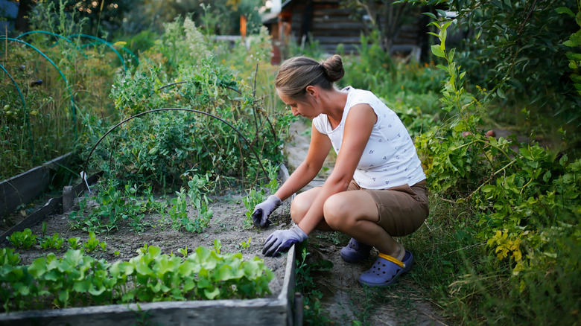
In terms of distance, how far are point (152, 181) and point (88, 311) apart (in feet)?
5.74

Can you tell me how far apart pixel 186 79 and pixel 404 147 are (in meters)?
1.83

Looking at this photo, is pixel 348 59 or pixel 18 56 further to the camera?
pixel 348 59

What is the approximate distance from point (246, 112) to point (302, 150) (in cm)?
129

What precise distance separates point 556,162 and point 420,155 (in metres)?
1.00

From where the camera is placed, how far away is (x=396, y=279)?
2.08m

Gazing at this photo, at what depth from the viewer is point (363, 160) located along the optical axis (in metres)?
2.12

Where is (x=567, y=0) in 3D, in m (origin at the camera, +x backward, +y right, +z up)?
(-2.71, 1.84, 1.08)

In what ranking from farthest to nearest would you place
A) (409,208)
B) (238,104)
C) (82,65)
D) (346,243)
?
(82,65) → (238,104) → (346,243) → (409,208)

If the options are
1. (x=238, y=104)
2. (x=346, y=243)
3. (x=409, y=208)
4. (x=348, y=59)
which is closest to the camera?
(x=409, y=208)

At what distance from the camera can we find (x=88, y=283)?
1512 millimetres

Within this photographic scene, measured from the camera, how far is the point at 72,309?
1439 millimetres

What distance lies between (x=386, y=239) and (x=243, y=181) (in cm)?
127

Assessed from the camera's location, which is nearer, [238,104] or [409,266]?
[409,266]

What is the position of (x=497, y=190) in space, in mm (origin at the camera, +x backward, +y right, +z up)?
(-2271, 1149, -155)

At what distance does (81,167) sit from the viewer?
11.2 ft

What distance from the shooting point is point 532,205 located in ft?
6.67

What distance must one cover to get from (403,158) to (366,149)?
209 millimetres

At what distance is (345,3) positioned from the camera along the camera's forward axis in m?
9.68

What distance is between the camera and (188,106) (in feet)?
10.2

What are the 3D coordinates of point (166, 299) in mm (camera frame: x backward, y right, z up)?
(-1548, -470, -518)

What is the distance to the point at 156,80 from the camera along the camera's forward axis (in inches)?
119

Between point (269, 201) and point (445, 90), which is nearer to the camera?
point (269, 201)
